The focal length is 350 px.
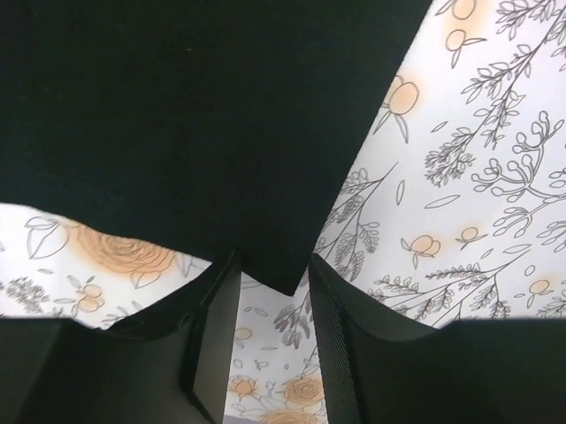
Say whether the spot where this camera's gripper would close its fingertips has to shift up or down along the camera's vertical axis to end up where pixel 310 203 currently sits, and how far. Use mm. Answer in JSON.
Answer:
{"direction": "up", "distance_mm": 23}

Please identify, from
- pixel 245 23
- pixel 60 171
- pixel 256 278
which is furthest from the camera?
pixel 256 278

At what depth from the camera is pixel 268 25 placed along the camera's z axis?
104 mm

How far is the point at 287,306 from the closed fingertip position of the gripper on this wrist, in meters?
0.035

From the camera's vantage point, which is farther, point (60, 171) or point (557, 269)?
point (557, 269)

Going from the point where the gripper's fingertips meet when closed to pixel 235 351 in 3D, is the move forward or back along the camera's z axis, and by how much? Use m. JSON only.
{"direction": "forward", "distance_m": 0.039}

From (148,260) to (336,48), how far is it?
114mm

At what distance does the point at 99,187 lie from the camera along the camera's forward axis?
13.2cm

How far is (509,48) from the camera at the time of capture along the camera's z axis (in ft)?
0.360

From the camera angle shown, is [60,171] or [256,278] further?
[256,278]

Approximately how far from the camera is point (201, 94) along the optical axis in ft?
0.375

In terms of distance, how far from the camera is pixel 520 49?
4.34 inches

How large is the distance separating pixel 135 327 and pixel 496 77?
13.1 cm

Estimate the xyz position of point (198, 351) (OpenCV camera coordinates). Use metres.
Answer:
(-0.017, 0.029, 0.074)

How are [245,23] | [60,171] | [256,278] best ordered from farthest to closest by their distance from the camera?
[256,278]
[60,171]
[245,23]

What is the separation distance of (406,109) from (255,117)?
52 millimetres

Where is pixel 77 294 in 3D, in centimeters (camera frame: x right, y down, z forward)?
(-9.5, 3.8, 16.3)

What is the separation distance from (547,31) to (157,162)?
135 millimetres

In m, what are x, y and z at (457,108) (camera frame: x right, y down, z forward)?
(0.063, -0.037, 0.120)

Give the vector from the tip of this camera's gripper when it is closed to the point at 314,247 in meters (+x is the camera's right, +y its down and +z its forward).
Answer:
(0.018, -0.004, 0.002)

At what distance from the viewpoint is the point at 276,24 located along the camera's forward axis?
0.104 metres

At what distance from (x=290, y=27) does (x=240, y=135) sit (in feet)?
0.124

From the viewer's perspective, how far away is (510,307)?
0.174m

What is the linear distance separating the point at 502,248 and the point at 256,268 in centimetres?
11.0

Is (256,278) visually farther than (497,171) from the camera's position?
Yes

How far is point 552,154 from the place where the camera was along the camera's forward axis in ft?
0.425

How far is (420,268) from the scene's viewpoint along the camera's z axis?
0.159m
